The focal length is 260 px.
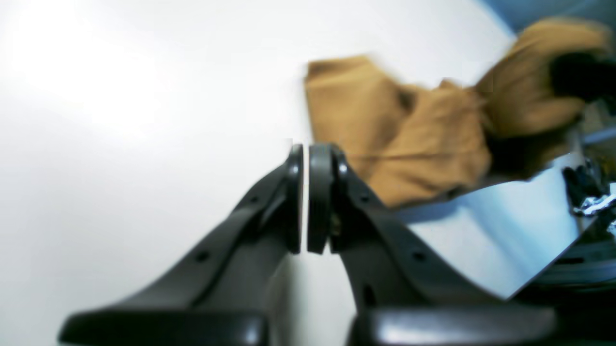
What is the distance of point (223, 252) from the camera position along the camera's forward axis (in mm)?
64
